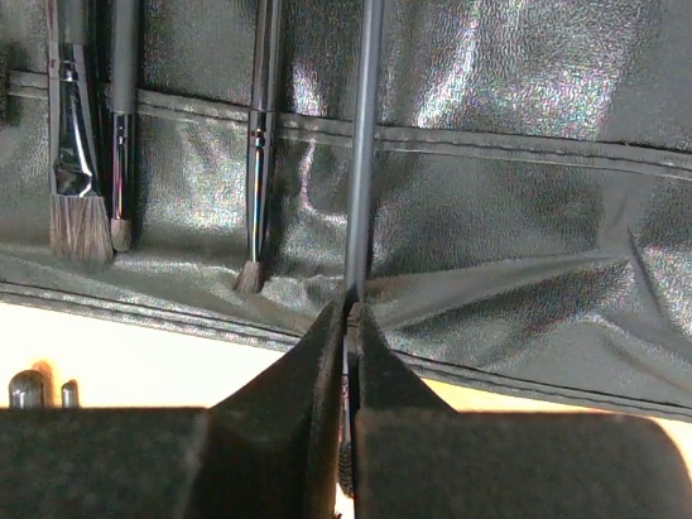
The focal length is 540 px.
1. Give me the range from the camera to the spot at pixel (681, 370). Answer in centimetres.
about 14.8 centimetres
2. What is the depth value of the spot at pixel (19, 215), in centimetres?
about 17.0 centimetres
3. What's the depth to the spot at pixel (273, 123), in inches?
about 5.7 inches
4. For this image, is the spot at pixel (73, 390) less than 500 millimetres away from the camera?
yes
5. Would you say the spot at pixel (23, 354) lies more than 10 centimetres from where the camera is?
yes
